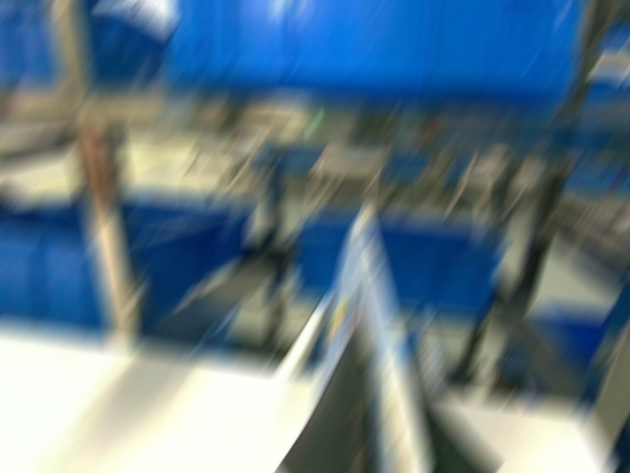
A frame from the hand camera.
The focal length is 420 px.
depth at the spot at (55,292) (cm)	68.4
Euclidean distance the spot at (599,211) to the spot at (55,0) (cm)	124.4
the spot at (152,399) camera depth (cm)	50.7
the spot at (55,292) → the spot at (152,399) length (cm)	30.1
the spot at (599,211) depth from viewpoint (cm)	110.8
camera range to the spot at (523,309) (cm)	85.4
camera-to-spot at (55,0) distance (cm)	44.4
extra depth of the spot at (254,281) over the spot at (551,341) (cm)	43.3
